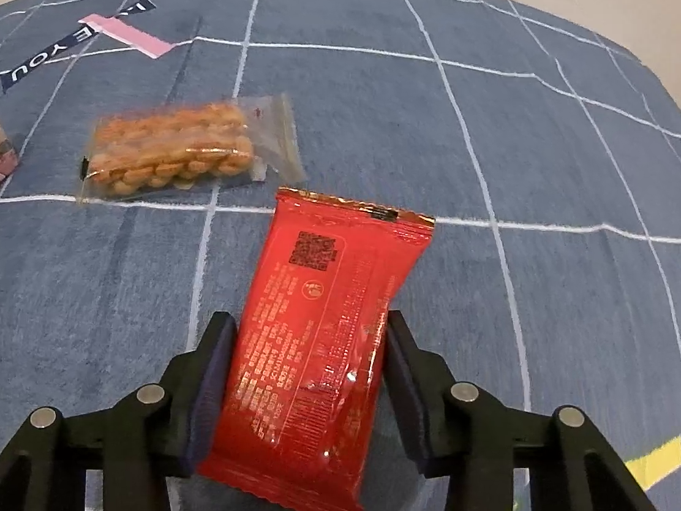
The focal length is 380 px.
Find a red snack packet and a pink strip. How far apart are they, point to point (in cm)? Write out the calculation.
Red snack packet: at (303, 382), depth ≈ 9.8 cm
Pink strip: at (112, 27), depth ≈ 23.5 cm
Gap across the image ≈ 24.6 cm
Depth gap = 23.5 - 9.8 = 13.7 cm
Total distance = √(gap across the image² + depth gap²) = √(24.6² + 13.7²) = 28.2 cm
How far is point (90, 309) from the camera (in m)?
0.126
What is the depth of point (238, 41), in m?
0.221
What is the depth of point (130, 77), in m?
0.200
